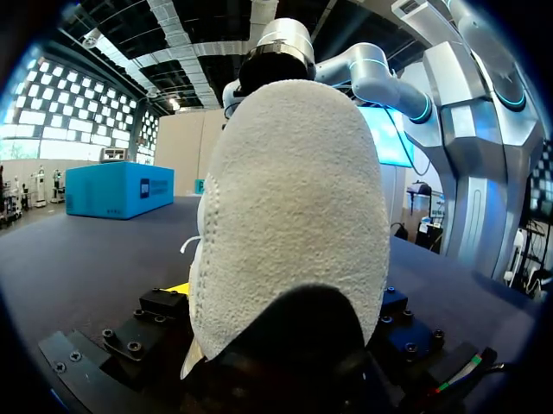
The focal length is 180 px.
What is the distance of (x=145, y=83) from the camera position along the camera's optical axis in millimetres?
3438

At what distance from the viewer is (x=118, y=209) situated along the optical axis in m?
0.325

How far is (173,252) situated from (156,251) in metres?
0.025

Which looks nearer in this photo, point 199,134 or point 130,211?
point 130,211

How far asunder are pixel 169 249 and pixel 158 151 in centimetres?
275.8

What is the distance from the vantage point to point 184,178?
2.305m

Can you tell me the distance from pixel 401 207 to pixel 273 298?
3.143 m

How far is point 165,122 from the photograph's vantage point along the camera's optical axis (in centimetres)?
217.5

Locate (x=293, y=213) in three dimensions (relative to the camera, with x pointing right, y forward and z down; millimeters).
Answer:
(5, 52, 1)

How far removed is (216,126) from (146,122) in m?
4.686

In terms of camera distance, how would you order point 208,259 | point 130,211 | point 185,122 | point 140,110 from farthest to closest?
1. point 140,110
2. point 185,122
3. point 130,211
4. point 208,259

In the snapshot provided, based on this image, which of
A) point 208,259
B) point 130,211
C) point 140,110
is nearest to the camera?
point 208,259

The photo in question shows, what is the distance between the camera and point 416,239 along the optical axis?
1.919 metres

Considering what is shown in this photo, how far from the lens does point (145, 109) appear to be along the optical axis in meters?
4.416

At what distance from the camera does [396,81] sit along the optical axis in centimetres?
33.6

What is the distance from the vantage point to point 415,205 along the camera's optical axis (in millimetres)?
2243

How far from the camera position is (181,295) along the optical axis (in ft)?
0.259

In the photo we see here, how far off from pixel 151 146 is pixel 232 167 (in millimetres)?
6599

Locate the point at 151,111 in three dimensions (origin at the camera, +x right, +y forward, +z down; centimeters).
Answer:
(-433.8, 461.3, -349.8)

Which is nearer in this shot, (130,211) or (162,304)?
(162,304)

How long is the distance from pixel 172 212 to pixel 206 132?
2.151 metres

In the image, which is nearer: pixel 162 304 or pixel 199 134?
pixel 162 304

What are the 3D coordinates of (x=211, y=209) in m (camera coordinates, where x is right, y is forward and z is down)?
(-0.021, 0.057, -0.001)
